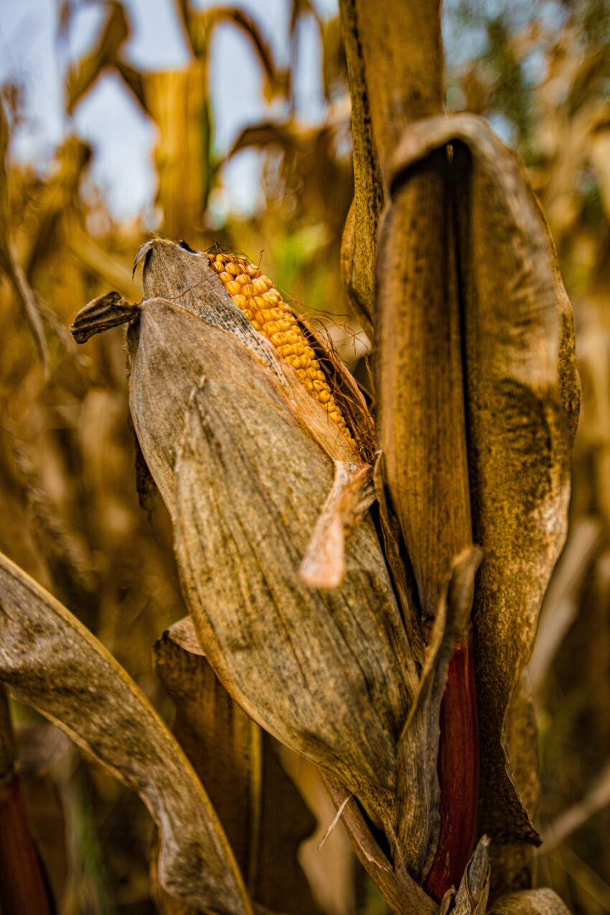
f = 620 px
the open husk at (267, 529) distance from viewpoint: 0.195 m.
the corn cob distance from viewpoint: 0.235 m.
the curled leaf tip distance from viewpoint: 0.215 m.
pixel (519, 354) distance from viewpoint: 0.187 m.
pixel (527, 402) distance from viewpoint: 0.193 m.
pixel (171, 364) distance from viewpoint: 0.209 m.
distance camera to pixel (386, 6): 0.175 m.
